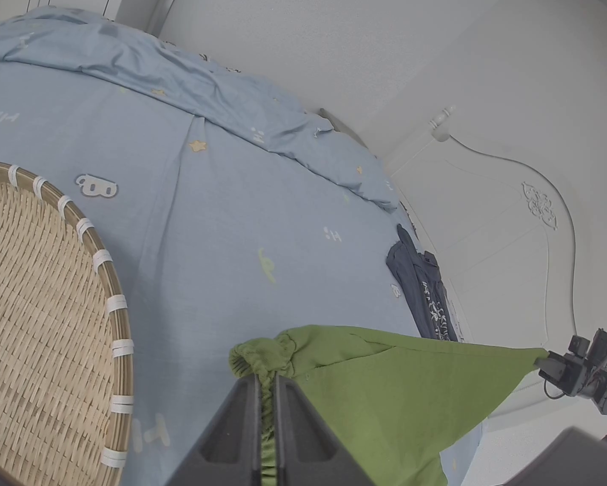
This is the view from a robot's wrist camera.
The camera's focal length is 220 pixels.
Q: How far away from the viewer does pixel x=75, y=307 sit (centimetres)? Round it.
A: approximately 10 cm
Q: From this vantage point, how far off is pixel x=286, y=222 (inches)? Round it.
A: approximately 15 in
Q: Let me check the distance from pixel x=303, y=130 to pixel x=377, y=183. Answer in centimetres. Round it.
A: approximately 35 cm
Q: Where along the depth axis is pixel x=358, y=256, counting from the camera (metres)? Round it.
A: approximately 0.48 m
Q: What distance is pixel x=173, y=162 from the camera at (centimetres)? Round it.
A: approximately 28 cm
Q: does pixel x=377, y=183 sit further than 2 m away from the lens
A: no
